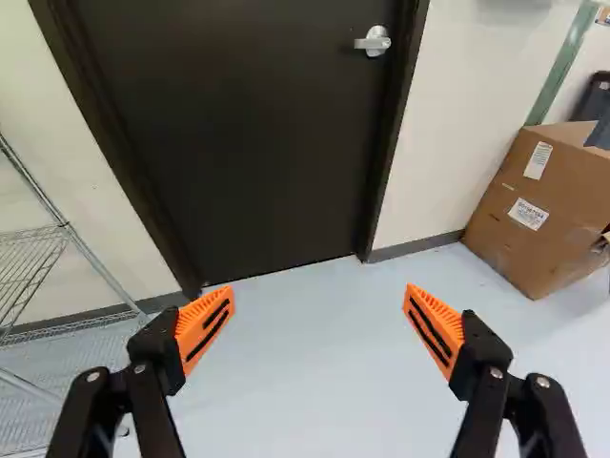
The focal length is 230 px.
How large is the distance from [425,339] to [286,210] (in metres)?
0.97

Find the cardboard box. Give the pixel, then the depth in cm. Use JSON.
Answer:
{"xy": [501, 196], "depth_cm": 120.3}

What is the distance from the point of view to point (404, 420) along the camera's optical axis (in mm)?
782

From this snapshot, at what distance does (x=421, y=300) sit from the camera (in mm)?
156

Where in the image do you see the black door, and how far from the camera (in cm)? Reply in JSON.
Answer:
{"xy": [238, 143], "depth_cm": 82.6}

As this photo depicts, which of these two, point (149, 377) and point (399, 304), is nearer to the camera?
point (149, 377)

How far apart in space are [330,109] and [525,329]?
1.31 meters

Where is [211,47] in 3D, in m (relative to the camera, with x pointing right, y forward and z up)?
(-0.287, 0.641, 0.544)

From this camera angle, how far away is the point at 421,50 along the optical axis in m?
0.76

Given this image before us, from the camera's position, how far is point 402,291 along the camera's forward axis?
3.924 feet

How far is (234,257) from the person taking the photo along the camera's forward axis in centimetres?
116.3

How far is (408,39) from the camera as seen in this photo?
2.318 feet

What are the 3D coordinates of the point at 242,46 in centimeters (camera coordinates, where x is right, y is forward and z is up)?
(-20.3, 65.9, 56.0)

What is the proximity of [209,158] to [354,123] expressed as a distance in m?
0.57

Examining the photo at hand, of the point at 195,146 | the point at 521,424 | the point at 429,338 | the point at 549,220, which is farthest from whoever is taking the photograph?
the point at 549,220

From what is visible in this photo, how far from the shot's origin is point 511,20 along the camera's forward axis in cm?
76.4

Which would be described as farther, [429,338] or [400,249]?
[400,249]

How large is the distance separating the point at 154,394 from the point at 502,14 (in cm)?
127.9

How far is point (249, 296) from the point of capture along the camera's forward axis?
115.9 cm
